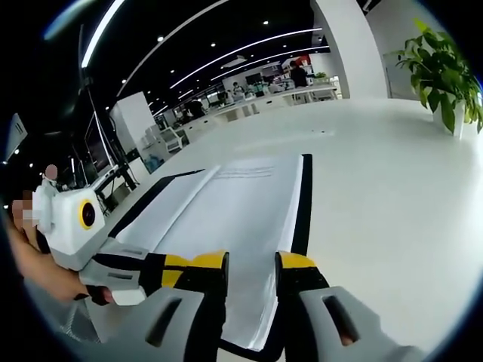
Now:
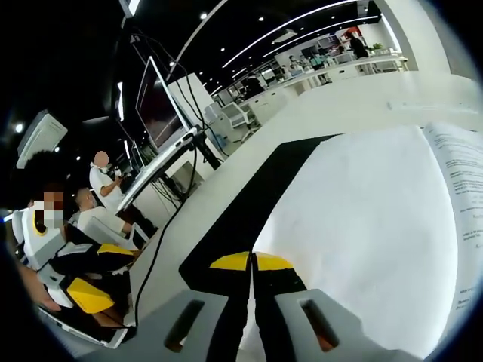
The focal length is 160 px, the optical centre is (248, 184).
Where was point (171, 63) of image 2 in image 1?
[123, 81]
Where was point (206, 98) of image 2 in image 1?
[148, 119]
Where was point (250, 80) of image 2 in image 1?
[194, 103]
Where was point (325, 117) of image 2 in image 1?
[194, 158]
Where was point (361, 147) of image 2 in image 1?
[183, 182]
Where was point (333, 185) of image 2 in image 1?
[158, 201]
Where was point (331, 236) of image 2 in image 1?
[144, 221]
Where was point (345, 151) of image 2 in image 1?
[176, 184]
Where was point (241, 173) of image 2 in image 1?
[138, 195]
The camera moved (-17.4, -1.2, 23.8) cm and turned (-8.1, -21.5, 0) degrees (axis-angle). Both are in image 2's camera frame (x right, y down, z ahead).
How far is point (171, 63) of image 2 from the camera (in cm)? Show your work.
Same point in image 1: (123, 81)
Lens distortion: too large to triangulate
Estimated depth ≈ 262.7 cm
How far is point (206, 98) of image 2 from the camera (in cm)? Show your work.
Same point in image 1: (148, 119)
Lens distortion: too large to triangulate
Estimated depth ≈ 397.2 cm
